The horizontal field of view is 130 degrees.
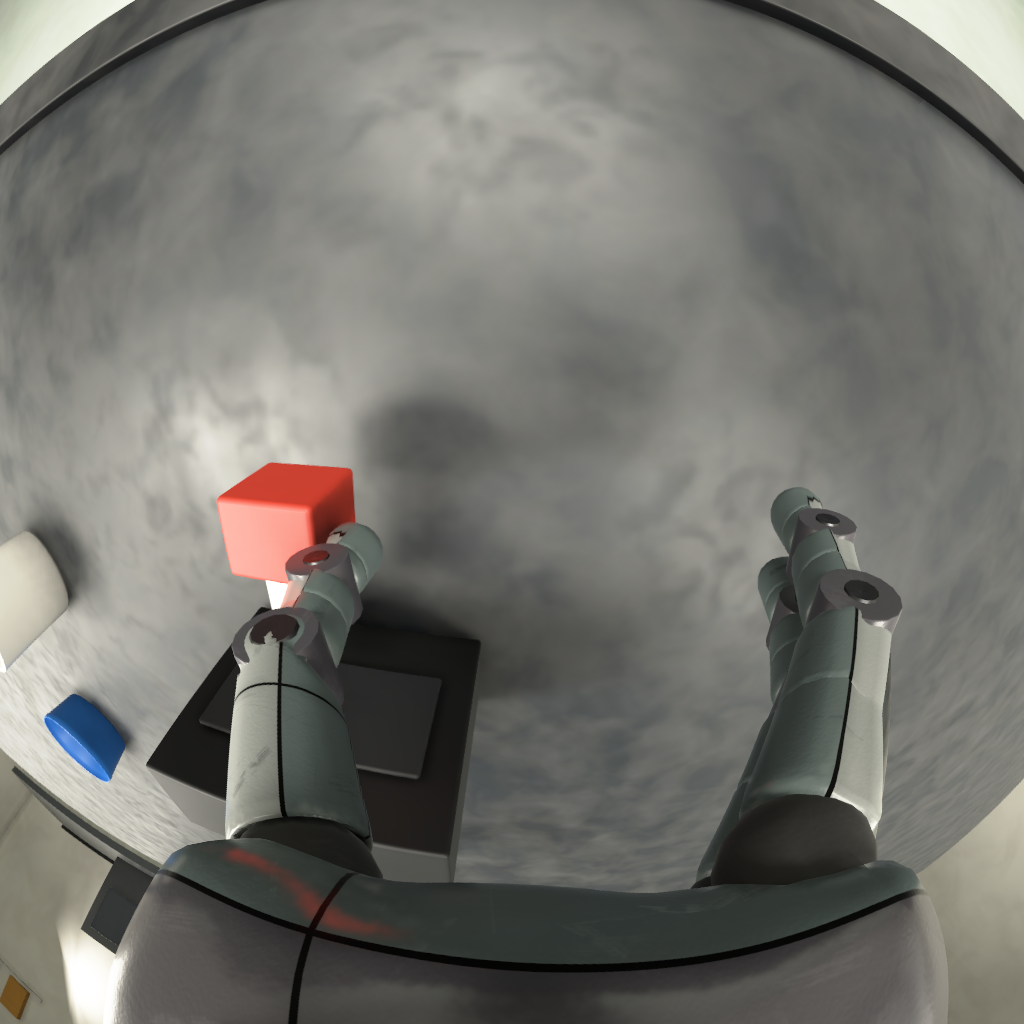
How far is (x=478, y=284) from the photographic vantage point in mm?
158

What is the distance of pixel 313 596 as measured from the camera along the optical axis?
0.10 meters

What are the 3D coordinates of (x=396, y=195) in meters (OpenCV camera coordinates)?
(-0.045, -0.124, 0.143)

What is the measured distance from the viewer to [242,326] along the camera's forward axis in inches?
6.50

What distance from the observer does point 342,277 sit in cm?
15.7

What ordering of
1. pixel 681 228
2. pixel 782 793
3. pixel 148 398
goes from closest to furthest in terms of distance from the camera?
pixel 782 793, pixel 681 228, pixel 148 398

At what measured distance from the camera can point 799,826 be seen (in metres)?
0.03

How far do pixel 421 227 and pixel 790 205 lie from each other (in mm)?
154

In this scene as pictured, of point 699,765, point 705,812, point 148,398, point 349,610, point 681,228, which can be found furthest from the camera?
point 705,812

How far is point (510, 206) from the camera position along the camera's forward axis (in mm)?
144

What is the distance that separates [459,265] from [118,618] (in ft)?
1.15

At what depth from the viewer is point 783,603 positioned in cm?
10.0

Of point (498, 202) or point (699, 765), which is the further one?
point (699, 765)

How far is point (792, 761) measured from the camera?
38 mm

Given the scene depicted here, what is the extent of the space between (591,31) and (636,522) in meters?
0.22

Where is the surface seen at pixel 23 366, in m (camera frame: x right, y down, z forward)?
(-0.341, -0.102, 0.167)

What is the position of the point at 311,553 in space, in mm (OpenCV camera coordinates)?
(-54, 11, 114)

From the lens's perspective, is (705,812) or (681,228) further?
(705,812)

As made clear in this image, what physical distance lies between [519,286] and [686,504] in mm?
117

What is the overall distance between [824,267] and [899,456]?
0.11 metres

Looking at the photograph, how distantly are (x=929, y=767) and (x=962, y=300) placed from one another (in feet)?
1.75

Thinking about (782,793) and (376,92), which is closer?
(782,793)

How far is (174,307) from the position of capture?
0.16 m
